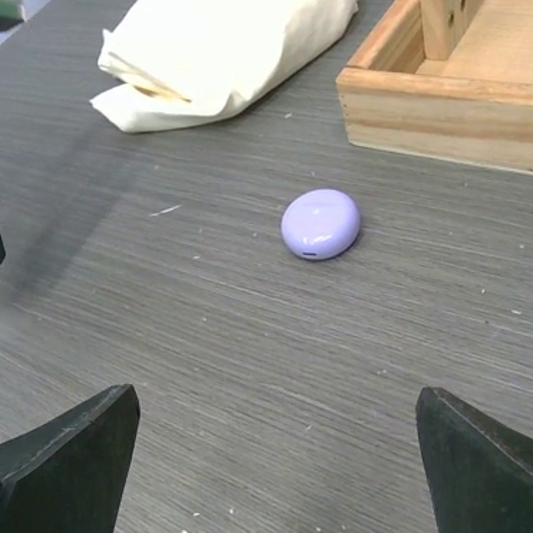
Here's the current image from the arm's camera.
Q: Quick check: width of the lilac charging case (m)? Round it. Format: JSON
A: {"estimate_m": 0.05}
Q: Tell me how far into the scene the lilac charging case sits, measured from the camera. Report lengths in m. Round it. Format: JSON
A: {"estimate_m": 0.33}
